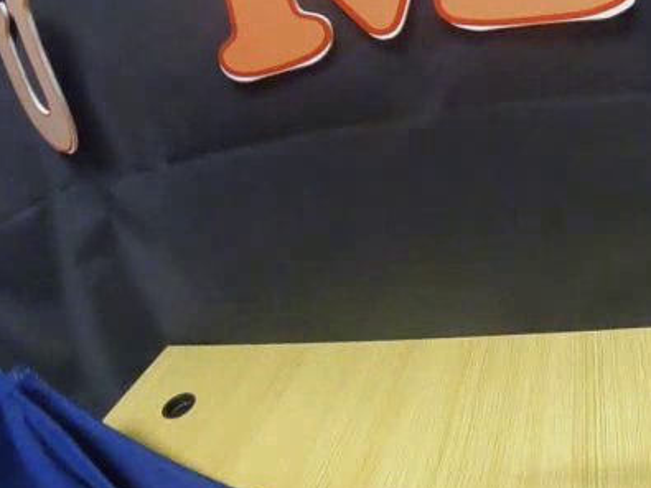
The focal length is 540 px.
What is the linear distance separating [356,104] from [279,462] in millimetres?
401

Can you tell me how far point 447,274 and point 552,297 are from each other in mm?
118

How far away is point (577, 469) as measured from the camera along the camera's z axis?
0.360m

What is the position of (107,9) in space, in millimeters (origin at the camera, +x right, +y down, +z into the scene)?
(-262, -292, 500)

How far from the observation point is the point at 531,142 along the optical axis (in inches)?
16.91

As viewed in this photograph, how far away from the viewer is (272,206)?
0.585 meters

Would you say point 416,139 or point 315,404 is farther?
point 315,404

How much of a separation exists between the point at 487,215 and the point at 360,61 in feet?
0.670

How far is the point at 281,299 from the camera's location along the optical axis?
0.675m

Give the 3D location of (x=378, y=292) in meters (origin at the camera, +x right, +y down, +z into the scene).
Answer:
(0.060, 0.063, 0.610)

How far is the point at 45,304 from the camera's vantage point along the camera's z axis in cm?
78.1

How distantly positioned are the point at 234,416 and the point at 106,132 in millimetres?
417

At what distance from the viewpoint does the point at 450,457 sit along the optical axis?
429 mm

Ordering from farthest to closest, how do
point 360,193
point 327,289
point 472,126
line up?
point 327,289, point 360,193, point 472,126

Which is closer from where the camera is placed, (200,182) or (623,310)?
(623,310)

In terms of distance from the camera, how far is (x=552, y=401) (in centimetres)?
45.0

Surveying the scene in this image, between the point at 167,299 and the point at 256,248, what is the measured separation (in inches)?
8.26

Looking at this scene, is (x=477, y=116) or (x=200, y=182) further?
(x=200, y=182)

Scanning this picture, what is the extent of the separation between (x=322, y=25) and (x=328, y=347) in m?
0.451

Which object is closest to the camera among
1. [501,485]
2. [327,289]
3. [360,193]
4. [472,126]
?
[501,485]

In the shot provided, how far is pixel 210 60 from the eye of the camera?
49.8cm

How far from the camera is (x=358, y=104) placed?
18.58 inches

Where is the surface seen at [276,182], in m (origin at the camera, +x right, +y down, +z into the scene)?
(-0.054, -0.074, 0.562)
